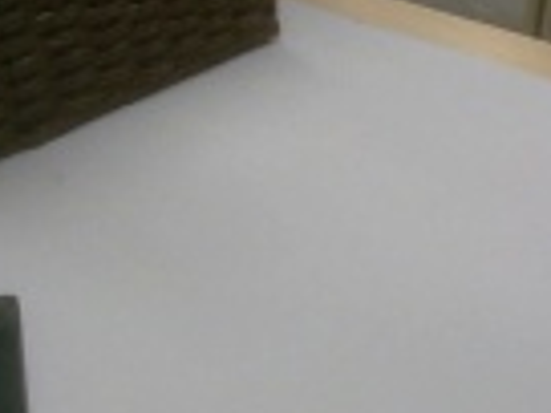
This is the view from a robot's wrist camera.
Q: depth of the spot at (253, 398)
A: It's 29.1 centimeters away.
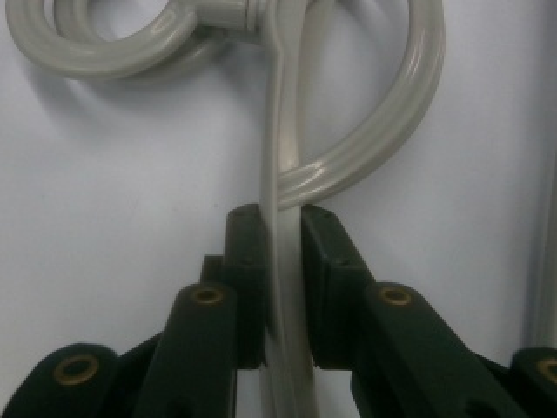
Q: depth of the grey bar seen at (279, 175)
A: It's 9.0 centimeters away.
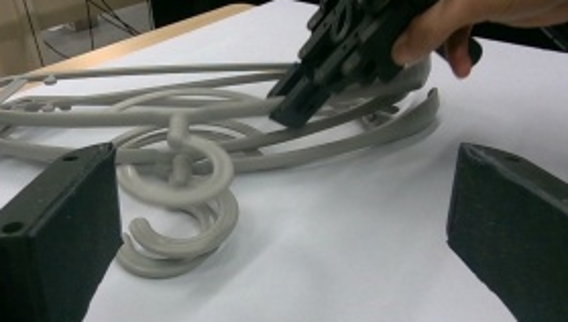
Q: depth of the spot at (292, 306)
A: It's 23.0 centimeters away.
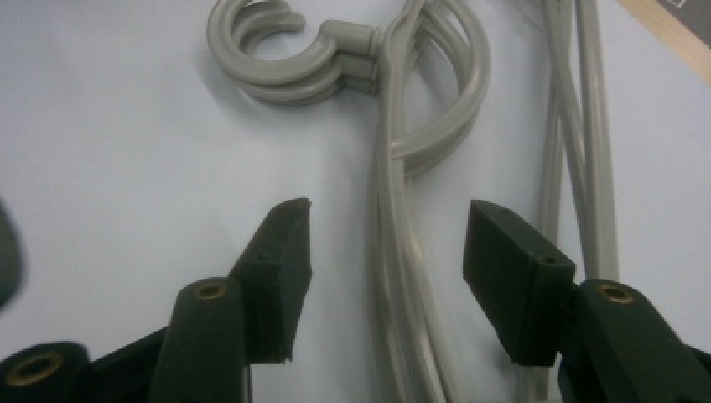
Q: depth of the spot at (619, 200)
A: It's 20.0 centimeters away.
